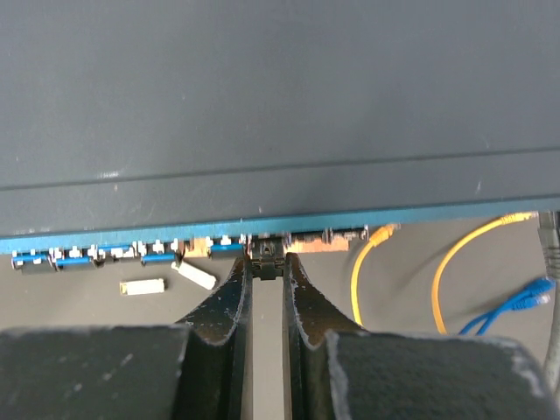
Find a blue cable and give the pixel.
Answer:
[515, 304]

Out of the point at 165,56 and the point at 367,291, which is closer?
the point at 165,56

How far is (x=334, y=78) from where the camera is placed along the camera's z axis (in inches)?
4.41

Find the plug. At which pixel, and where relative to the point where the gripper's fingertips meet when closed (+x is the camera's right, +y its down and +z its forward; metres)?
(267, 255), offset (-0.001, -0.005, -0.025)

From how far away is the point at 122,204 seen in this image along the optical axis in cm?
10.9

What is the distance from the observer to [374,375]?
0.105 feet

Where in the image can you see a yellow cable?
(355, 278)

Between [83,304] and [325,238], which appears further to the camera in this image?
[83,304]

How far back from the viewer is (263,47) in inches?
4.39

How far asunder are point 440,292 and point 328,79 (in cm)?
36.5

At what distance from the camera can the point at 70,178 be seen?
0.109 m

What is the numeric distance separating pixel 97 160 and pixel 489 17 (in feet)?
0.452

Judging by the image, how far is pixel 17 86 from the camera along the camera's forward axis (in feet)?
0.357

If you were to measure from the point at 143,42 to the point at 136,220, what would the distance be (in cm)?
5.8

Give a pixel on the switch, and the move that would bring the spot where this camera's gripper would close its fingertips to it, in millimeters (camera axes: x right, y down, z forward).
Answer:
[263, 87], offset (-1, -61, -38)

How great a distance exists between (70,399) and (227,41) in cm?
10.9

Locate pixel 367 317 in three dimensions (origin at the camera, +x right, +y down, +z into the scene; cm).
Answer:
(10.2, 12.2, 40.1)

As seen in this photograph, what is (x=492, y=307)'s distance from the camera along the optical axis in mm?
399

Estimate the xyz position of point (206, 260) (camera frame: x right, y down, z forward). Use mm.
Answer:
(-86, 56, 406)

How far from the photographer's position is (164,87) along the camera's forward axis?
11.0 cm

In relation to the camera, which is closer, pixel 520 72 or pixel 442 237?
pixel 520 72
